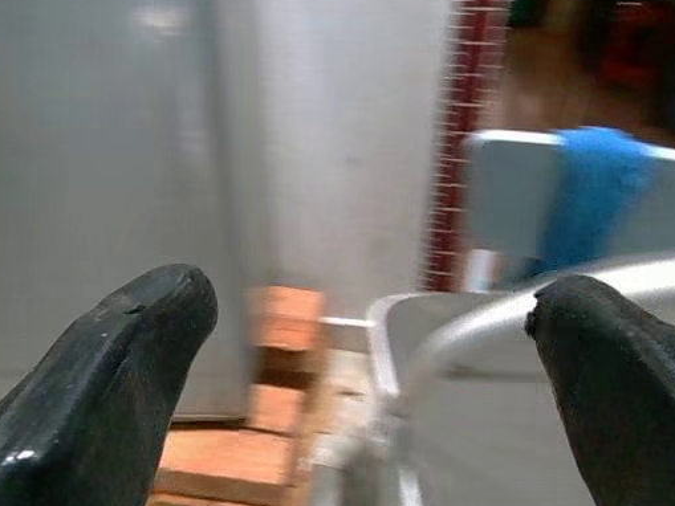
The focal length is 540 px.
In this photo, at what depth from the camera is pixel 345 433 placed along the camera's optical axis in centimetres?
102.6

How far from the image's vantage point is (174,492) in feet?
2.512

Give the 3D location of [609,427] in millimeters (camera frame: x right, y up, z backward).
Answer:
(40, -26, -78)

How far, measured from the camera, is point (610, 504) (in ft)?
0.254

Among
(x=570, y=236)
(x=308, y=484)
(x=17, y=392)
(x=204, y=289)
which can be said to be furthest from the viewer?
(x=308, y=484)

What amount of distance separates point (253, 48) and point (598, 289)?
0.791 meters

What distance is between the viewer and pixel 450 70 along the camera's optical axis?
0.876 metres

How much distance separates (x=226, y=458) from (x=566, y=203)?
598 millimetres

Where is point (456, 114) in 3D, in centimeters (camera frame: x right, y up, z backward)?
(19.7, 22.8, -89.5)

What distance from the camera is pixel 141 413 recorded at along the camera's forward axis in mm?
74

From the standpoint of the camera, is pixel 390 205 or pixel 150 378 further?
pixel 390 205

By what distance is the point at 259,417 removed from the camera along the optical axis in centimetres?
83.9

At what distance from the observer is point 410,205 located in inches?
39.14

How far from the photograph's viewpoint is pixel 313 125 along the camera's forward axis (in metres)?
0.935

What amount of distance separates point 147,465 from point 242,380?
738mm

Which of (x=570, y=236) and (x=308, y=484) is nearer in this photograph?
(x=570, y=236)

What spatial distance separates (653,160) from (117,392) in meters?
0.690

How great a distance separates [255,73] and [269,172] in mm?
207

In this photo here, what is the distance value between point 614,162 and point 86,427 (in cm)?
68.4

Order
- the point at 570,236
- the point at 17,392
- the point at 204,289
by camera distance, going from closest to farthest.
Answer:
the point at 17,392 → the point at 204,289 → the point at 570,236

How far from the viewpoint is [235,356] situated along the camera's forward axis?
2.515ft

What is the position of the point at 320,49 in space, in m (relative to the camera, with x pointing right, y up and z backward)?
(-0.029, 0.333, -0.883)

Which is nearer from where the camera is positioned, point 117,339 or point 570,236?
point 117,339
